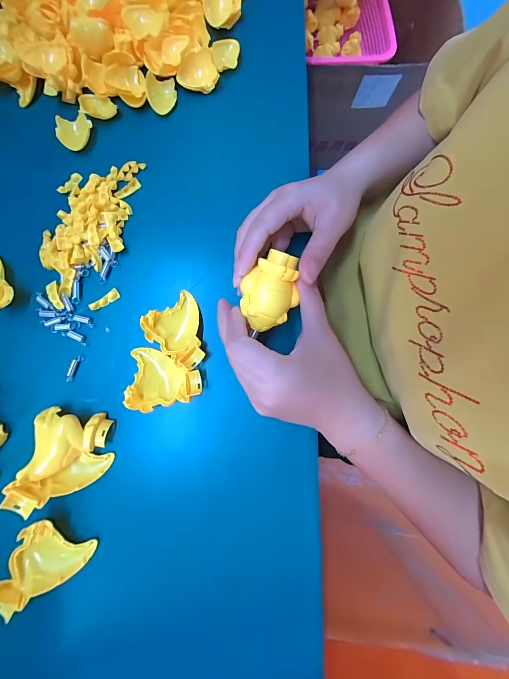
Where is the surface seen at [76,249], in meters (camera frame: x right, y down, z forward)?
(-0.182, -0.098, 0.287)

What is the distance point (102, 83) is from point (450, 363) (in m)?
0.430

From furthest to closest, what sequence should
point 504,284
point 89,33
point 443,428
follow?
1. point 89,33
2. point 443,428
3. point 504,284

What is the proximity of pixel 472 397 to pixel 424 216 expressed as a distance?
126 mm

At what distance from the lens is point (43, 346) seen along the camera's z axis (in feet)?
0.987

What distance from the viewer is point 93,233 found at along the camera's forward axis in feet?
0.943

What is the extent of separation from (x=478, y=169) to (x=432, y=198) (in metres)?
0.030

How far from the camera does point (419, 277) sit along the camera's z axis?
8.95 inches

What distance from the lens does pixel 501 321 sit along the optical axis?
18.5 centimetres

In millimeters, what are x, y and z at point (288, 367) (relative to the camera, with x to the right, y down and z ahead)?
(24, 14, 228)

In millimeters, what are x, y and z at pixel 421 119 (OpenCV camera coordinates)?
(180, -243, 291)

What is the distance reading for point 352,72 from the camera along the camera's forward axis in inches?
25.24

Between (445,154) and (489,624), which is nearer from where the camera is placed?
(445,154)

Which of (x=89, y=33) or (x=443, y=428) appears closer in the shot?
(x=443, y=428)

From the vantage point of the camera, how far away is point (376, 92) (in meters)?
0.704

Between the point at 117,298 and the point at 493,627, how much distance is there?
526 millimetres

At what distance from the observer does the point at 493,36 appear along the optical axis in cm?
20.6

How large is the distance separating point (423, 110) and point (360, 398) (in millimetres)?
299

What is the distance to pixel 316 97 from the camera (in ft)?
2.302

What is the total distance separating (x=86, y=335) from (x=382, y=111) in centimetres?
95.7

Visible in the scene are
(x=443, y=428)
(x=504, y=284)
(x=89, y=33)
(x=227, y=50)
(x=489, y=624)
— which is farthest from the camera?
(x=489, y=624)

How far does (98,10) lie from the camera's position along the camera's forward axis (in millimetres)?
249
